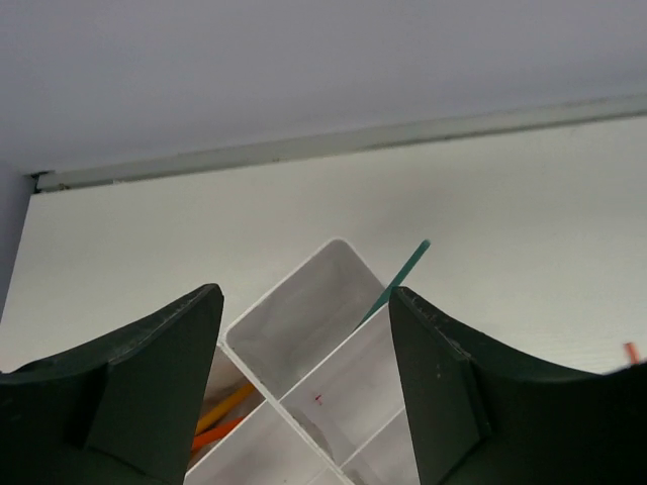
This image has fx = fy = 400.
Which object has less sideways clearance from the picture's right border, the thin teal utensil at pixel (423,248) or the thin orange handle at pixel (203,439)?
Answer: the thin teal utensil
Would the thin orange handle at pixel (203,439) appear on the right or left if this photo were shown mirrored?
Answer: right
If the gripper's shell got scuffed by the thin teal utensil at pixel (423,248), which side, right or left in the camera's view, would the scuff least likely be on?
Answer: left
